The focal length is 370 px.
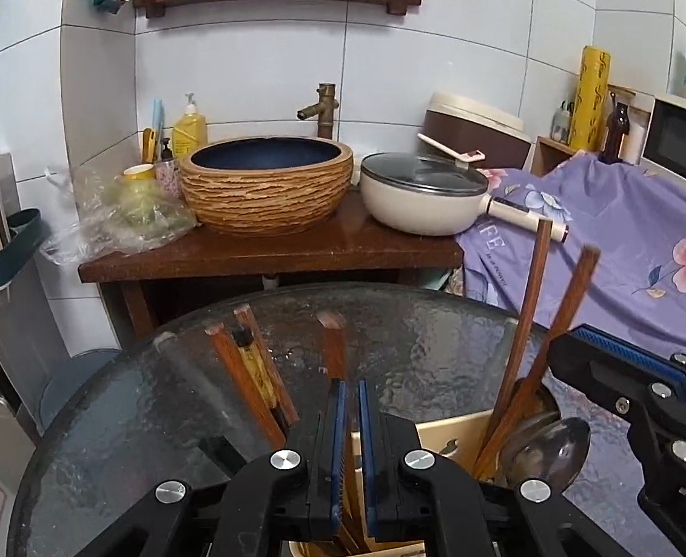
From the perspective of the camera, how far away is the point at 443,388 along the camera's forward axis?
41.8 cm

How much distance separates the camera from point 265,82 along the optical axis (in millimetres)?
903

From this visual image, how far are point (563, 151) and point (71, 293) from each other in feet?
4.703

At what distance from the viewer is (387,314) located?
53.9 cm

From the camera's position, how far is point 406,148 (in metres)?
1.067

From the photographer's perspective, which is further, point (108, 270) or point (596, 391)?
point (108, 270)

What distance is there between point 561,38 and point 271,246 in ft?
3.837

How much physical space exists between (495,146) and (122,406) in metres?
0.935

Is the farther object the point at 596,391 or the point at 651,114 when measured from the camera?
the point at 651,114

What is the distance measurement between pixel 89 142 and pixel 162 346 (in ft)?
1.721

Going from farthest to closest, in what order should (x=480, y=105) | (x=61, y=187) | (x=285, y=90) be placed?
(x=285, y=90) → (x=480, y=105) → (x=61, y=187)

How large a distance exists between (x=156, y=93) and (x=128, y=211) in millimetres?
436

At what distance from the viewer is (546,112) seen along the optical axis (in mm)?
1051

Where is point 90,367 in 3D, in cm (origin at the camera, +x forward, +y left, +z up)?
(71.3, 59.6, -20.3)

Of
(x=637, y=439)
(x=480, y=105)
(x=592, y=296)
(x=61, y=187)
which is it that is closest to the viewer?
(x=637, y=439)

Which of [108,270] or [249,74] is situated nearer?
[108,270]

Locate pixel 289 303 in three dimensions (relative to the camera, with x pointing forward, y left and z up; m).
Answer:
(0.549, 0.080, -0.037)

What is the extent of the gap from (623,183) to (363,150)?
0.747 meters

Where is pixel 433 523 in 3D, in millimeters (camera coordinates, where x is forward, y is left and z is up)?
(59, -17, -47)

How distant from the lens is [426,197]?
26.65 inches

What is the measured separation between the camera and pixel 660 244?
2.071 feet

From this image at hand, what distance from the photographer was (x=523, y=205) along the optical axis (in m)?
0.710

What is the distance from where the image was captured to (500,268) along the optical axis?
72.7cm
